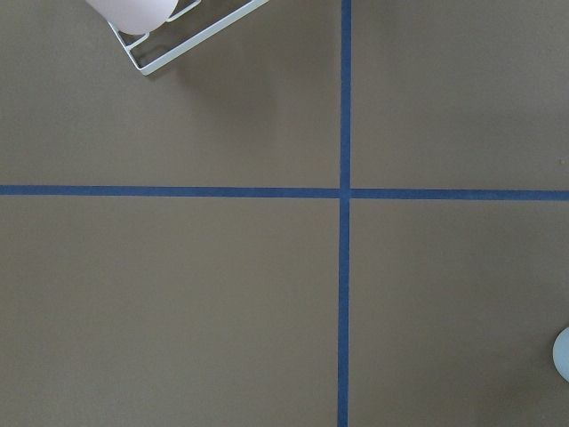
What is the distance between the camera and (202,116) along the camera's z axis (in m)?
0.418

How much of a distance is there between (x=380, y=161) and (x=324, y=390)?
0.749 ft

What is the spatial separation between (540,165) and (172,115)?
364mm

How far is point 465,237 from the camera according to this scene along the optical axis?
15.63 inches

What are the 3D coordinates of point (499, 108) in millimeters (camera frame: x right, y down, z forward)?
(208, -104, 401)

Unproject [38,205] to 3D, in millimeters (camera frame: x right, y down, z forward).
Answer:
(-253, -10, 423)

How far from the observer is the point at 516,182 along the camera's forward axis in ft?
1.300

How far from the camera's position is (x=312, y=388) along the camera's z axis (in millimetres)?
398

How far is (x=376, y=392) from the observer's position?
1.297 ft

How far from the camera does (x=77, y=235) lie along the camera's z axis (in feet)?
1.376

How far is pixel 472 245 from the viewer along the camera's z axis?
0.396 m

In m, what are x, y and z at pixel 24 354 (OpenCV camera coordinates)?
(-0.264, 0.140, 0.417)

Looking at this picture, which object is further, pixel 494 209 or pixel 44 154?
pixel 44 154

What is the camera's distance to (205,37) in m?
0.420

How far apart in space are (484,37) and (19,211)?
500 millimetres

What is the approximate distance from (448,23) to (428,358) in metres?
0.328

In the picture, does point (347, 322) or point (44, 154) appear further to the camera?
point (44, 154)

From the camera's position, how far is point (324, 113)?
0.411 metres

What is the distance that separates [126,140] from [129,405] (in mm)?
265

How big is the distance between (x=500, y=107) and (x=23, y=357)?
536 mm
